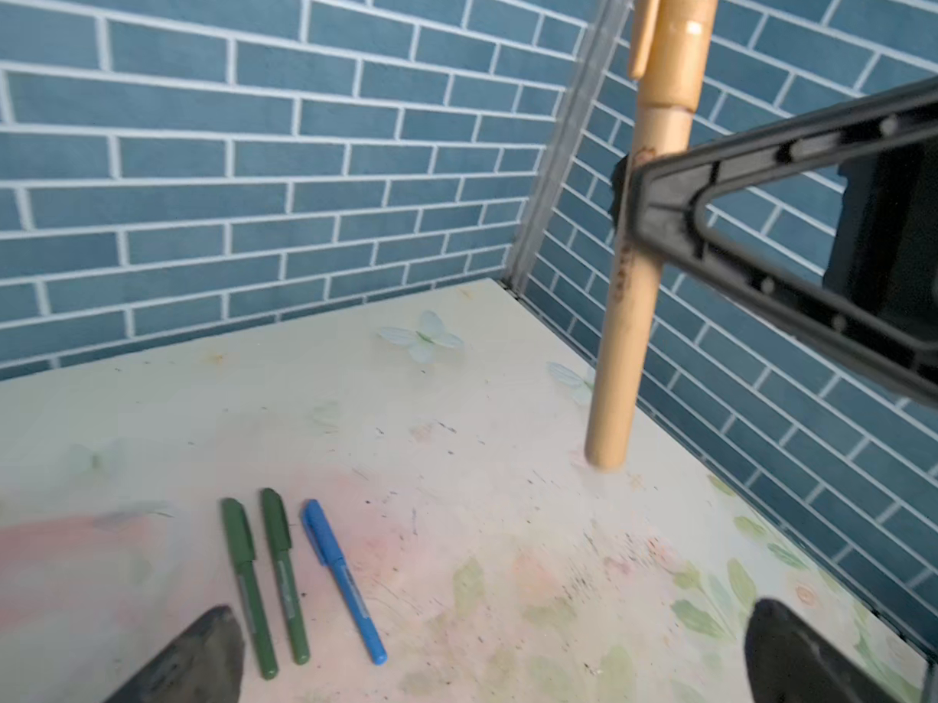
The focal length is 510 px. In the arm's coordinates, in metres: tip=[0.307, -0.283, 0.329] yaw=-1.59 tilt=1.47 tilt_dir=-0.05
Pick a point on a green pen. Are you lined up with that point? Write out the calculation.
Green pen: pixel (277, 531)
Where the gripper would land if lowered vertically: below the image
Error right in the image: about -0.081 m
Error up in the image: about 0.222 m
Image right, in the arm's axes = (cos(yaw), sin(yaw)) = (cos(-1.59), sin(-1.59)) = (-0.019, -1.000)
Image up, in the arm's axes = (-sin(yaw), cos(yaw)) = (1.000, -0.019)
Move = error right * image right + error up * image up = -0.081 * (-0.019, -1.000) + 0.222 * (1.000, -0.019) = (0.224, 0.077) m
New position = tip + move = (0.307, -0.283) + (0.224, 0.077) = (0.531, -0.206) m
Length of the move = sqrt(0.224^2 + 0.077^2) = 0.237 m
Lined up (within 0.02 m)? 0.237 >= 0.02, so no
